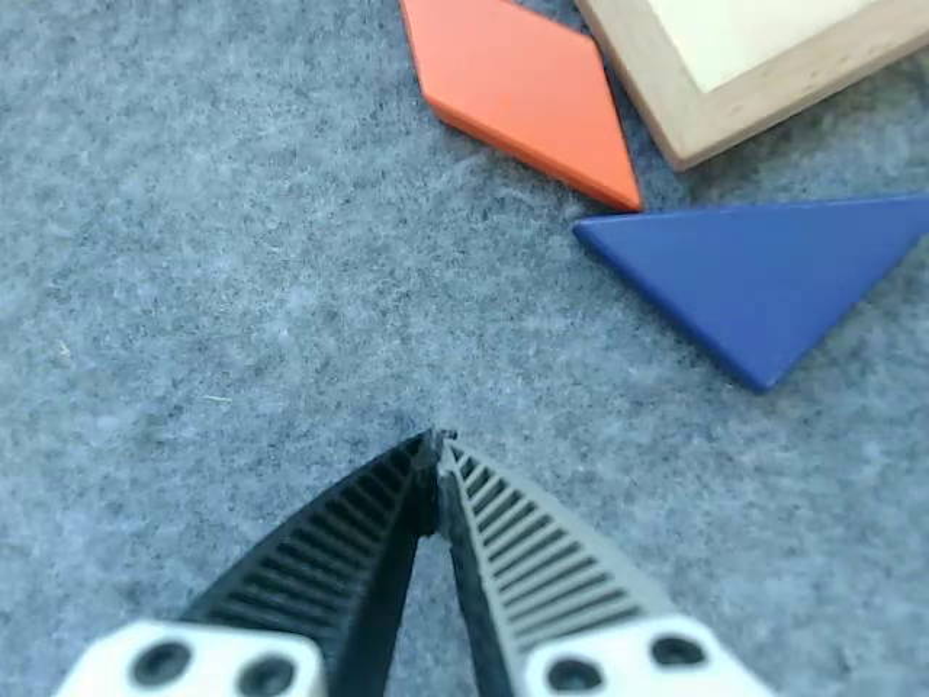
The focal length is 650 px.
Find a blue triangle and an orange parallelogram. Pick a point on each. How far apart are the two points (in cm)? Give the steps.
Blue triangle: pixel (770, 278), depth ~ 12.0 cm
Orange parallelogram: pixel (516, 87), depth ~ 13.0 cm
Difference in the image plane ~ 6.0 cm
Depth difference = 13.0 - 12.0 = 1.0 cm
Total distance = sqrt(difference in the image plane**2 + depth difference**2) = sqrt(6.0**2 + 1.0**2) = 6.1 cm
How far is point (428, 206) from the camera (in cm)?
14.1
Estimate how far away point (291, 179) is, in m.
0.147
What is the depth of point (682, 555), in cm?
12.7
